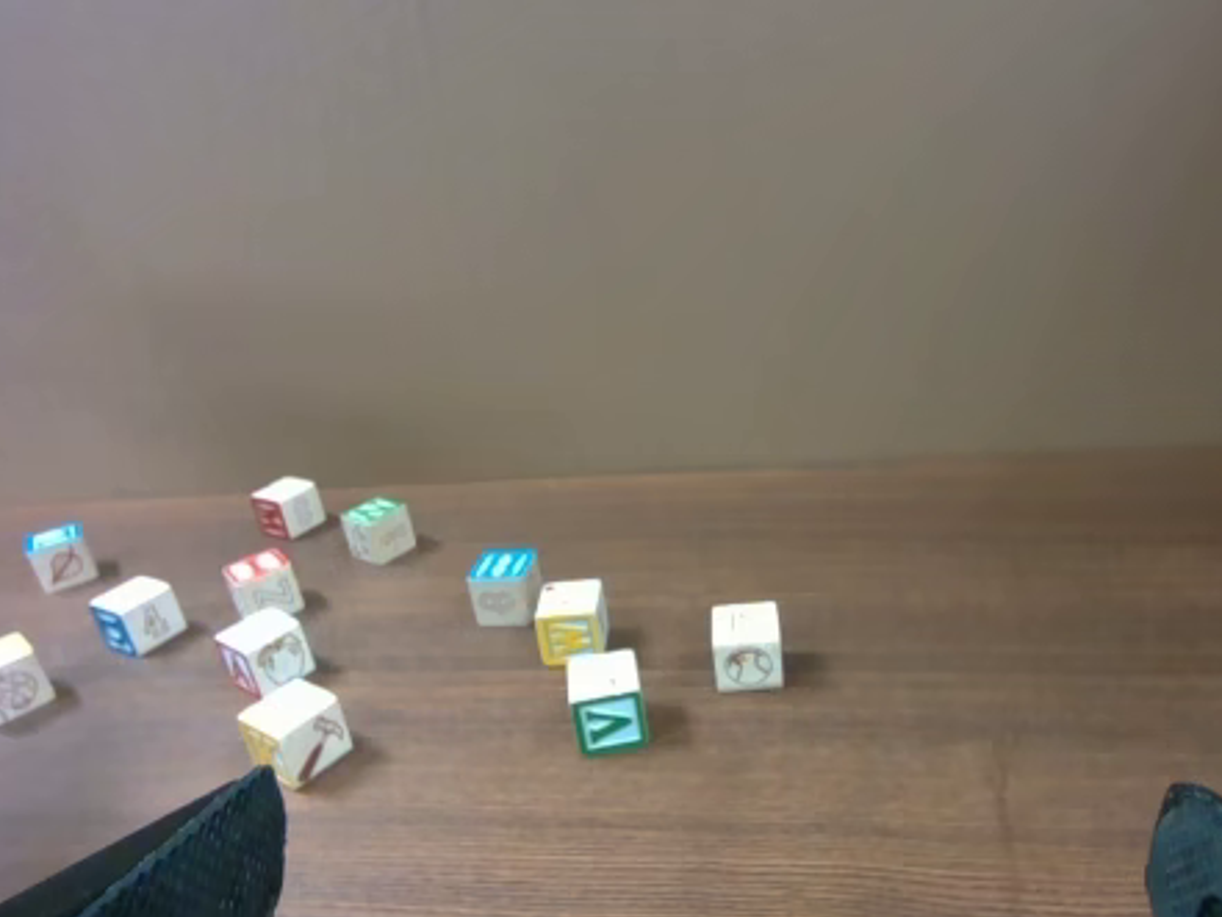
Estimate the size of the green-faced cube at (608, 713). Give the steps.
True size ≈ 4.1 cm
Opposite edges: (597, 654), (616, 752)
Size in the image = √((616 − 597)² + (752 − 654)²) = 100 px
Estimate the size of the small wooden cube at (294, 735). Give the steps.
True size ≈ 4.0 cm
Opposite edges: (253, 760), (339, 709)
Size in the image = √((339 − 253)² + (760 − 709)²) = 100 px
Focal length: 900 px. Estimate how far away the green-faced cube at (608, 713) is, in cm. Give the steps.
Distance = focal length × true size / size in the image = 900 × 4.1 / 100 = 36.9 cm
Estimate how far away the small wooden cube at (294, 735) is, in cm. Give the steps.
Distance = focal length × true size / size in the image = 900 × 4.0 / 100 = 36.0 cm
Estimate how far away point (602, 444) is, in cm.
63.7
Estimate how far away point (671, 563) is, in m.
0.52
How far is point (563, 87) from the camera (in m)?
0.53
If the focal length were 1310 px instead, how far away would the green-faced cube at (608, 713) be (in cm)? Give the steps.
Distance = focal length × true size / size in the image = 1310 × 4.1 / 100 = 53.7 cm
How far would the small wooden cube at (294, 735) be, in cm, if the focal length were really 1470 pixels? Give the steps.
Distance = focal length × true size / size in the image = 1470 × 4.0 / 100 = 58.8 cm
